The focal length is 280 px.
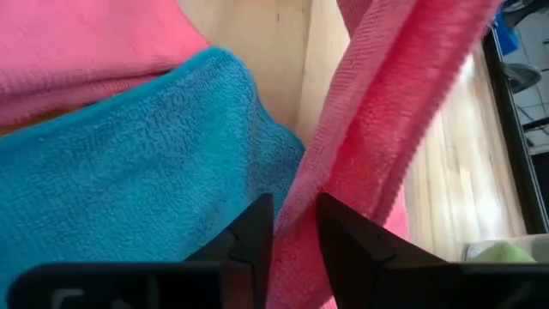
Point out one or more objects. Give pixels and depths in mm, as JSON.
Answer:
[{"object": "sky-blue towel", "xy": [138, 172], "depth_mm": 112}]

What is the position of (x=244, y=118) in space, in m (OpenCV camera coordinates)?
(-0.015, -0.022, 0.156)

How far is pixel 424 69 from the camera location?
0.090m

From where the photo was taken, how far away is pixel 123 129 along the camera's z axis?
4.19 inches

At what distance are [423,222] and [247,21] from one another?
0.227 metres

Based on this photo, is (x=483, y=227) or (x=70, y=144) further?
(x=483, y=227)

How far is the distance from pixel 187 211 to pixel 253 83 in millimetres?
87

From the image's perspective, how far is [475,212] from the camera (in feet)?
1.024

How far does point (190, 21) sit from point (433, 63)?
147 mm

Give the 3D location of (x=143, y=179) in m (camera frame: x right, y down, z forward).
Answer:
(-0.052, 0.009, 0.113)

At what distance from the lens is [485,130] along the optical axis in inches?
15.67

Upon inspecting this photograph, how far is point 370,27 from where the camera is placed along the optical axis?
9.9cm

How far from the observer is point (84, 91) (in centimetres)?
9.4

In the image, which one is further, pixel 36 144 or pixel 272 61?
pixel 272 61

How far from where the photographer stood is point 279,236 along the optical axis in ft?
0.344

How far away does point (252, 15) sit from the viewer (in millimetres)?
209

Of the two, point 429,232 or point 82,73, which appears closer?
point 82,73

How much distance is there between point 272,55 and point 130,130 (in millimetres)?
131
